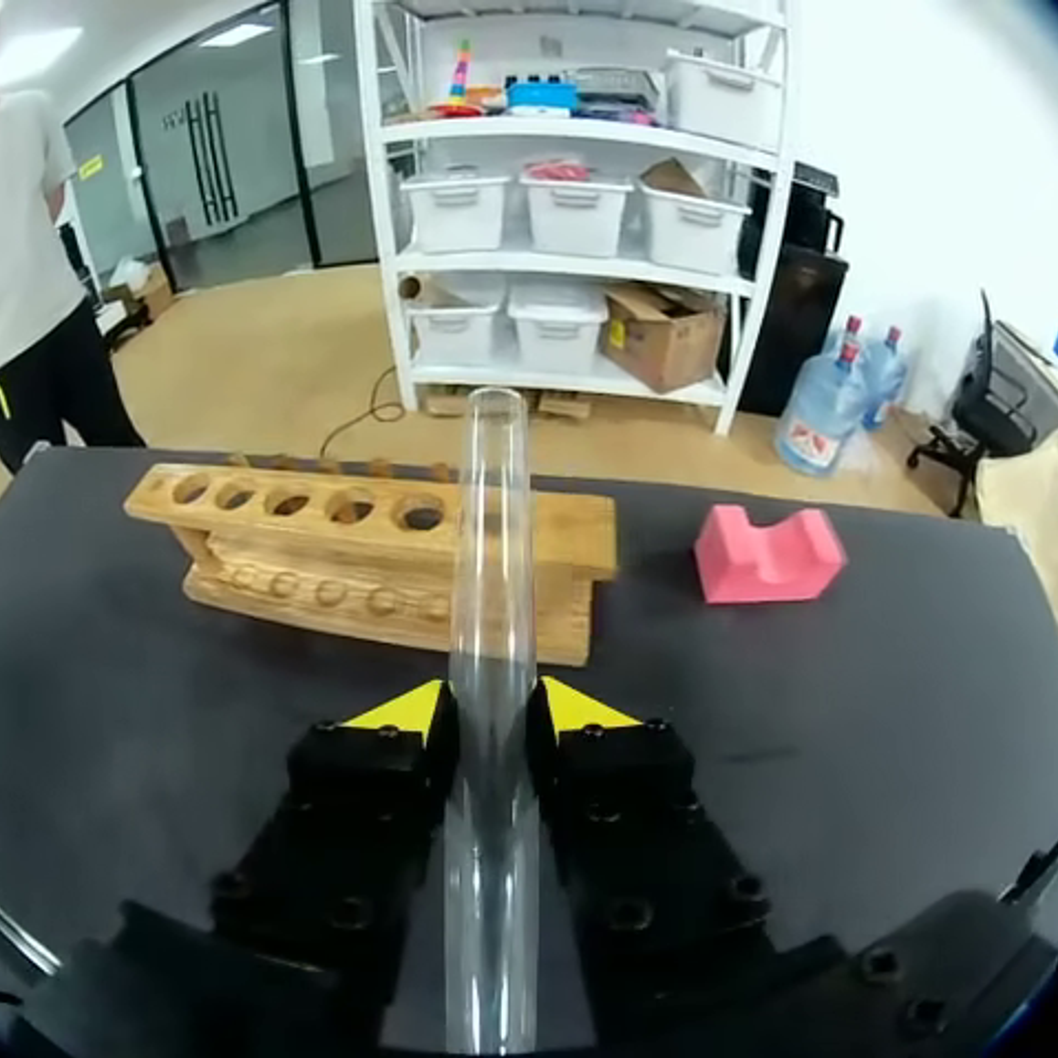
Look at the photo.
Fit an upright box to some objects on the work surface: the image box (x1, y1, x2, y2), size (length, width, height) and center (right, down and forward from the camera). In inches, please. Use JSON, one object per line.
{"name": "pink foam block", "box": [694, 506, 846, 603], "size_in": [3.5, 1.6, 1.6], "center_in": [5.5, 0.8, 9.7]}

